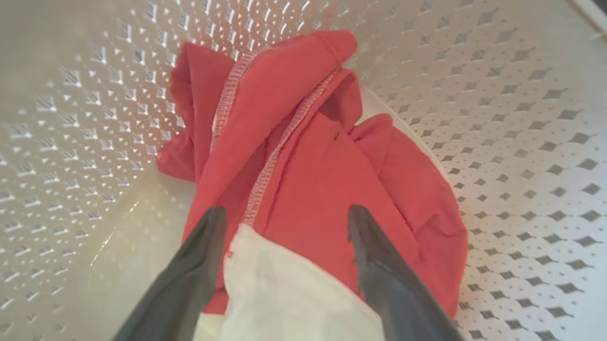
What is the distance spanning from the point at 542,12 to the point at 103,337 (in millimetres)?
271

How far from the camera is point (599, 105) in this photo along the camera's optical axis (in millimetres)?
127

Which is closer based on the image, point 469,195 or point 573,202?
point 573,202

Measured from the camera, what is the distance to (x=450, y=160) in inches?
8.13

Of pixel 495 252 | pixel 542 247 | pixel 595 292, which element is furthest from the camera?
pixel 495 252

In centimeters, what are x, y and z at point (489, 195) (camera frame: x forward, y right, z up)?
(19.3, 11.6, -1.6)

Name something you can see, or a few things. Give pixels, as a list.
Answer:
- red clothing (311, 180)

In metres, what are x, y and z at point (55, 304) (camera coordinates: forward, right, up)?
(0.157, -0.133, -0.072)

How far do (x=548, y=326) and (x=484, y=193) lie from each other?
80 millimetres

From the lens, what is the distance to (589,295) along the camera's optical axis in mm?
135

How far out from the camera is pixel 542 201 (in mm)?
164

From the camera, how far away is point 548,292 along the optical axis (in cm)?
15.1

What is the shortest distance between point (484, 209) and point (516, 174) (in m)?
0.03

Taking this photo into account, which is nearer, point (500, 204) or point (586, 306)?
point (586, 306)

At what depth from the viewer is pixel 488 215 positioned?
0.639ft

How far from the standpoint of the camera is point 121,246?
18.4 cm

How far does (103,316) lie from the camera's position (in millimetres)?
177

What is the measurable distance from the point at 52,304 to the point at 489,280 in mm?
244
